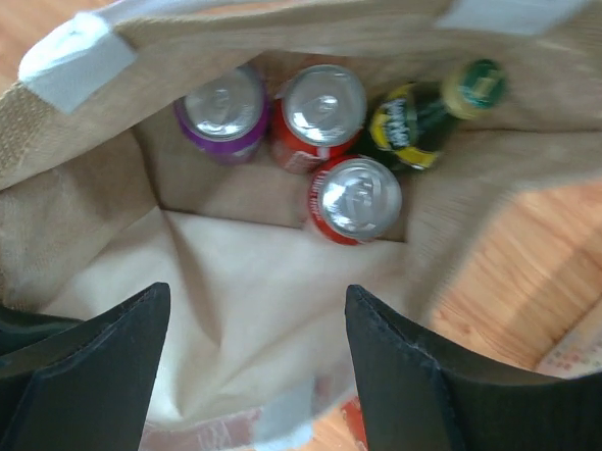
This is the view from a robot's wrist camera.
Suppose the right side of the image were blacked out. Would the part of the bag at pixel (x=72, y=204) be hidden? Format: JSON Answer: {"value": "no"}
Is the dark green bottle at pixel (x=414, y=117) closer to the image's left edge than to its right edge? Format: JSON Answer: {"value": "no"}
